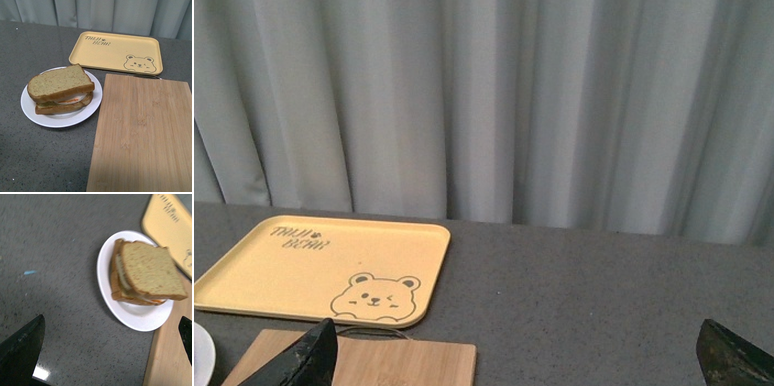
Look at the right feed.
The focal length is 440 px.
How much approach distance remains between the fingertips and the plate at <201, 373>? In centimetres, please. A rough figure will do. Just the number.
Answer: 22
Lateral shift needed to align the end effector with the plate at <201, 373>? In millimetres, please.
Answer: left: 271
